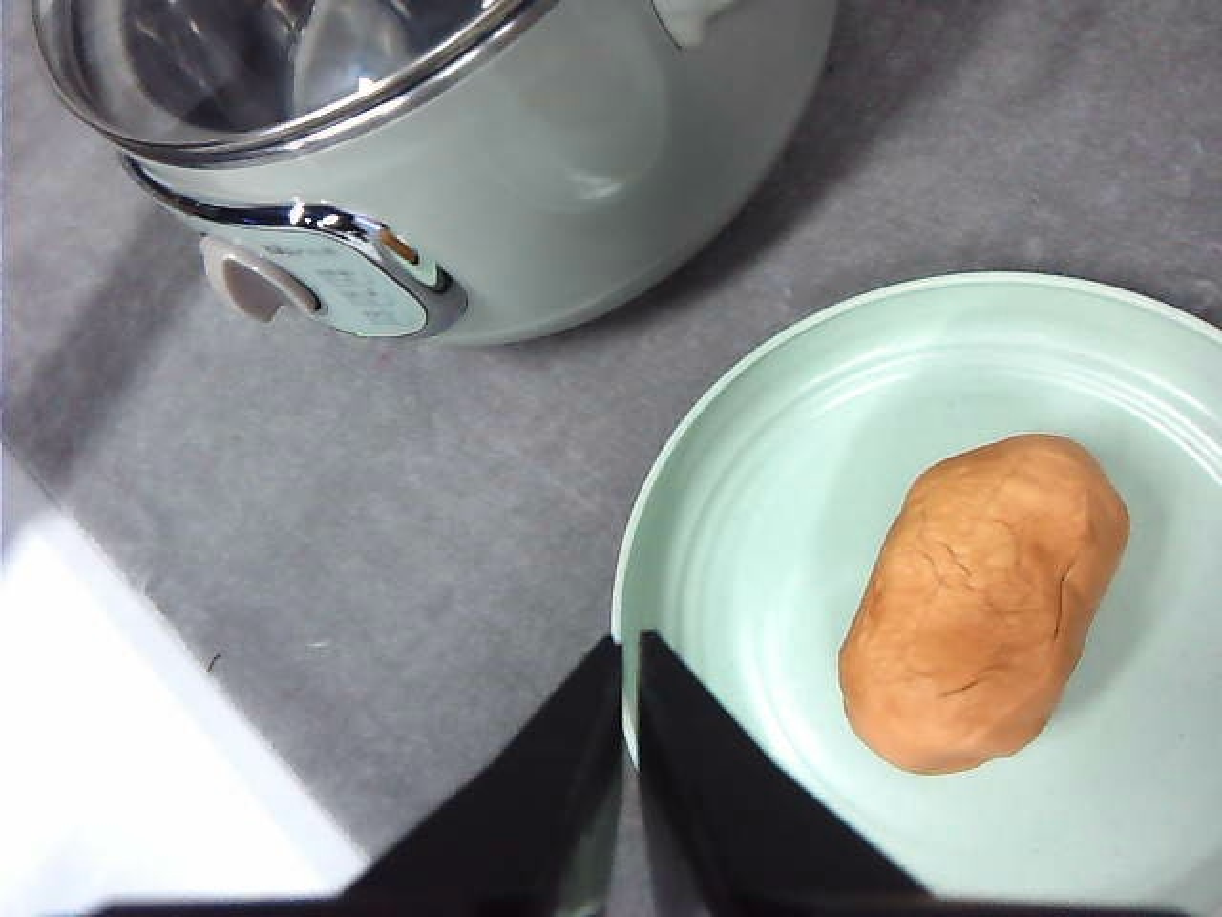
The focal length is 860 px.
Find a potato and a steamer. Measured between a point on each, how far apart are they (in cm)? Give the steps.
Potato: at (984, 602), depth ≈ 19.8 cm
Steamer: at (554, 172), depth ≈ 23.7 cm
Gap in the image plane ≈ 15.0 cm
Depth gap = 23.7 - 19.8 = 3.9 cm
Distance = sqrt(gap in the image plane^2 + depth gap^2) = sqrt(15.0^2 + 3.9^2) = 15.5 cm
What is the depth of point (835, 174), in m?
0.311
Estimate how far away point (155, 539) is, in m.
0.383
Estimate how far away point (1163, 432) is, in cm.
24.1
